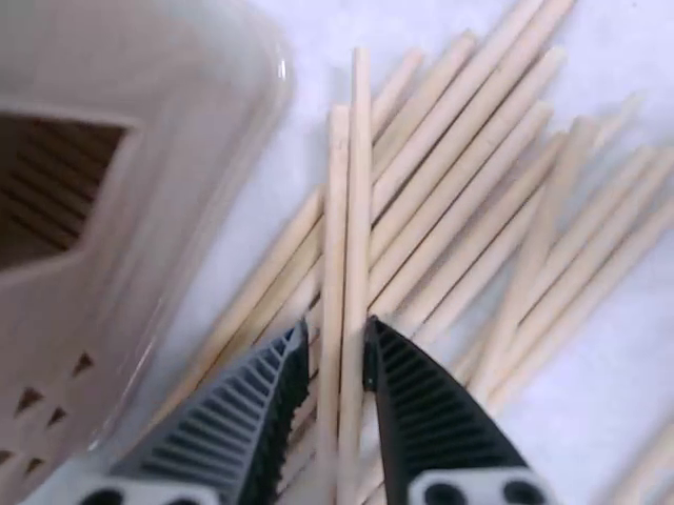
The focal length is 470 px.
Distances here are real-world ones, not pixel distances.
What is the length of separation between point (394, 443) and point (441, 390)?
0.67 inches

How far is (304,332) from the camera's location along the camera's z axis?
0.125 meters

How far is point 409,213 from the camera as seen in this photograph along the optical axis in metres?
0.122

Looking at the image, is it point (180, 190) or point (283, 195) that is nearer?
point (180, 190)

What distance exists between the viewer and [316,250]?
12.4 centimetres

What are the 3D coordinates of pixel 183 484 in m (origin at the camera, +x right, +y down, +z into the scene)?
(-0.024, 0.036, 0.074)

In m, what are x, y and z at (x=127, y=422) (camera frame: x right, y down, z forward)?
(-0.064, 0.052, 0.146)

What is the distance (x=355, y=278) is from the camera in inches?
4.85

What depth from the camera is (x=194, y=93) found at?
0.078 metres

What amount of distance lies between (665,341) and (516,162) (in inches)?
2.36

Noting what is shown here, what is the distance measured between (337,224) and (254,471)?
0.200 feet

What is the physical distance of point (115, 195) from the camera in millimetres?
73

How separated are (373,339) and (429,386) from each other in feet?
0.071

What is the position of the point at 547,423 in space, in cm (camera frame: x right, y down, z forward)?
(5.7, 4.6, 12.9)

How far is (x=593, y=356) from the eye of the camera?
0.408 ft

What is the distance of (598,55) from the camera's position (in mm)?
112

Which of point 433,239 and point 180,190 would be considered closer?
point 180,190

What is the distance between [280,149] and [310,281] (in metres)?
0.035

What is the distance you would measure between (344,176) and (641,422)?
10.2cm

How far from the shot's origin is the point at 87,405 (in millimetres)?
120
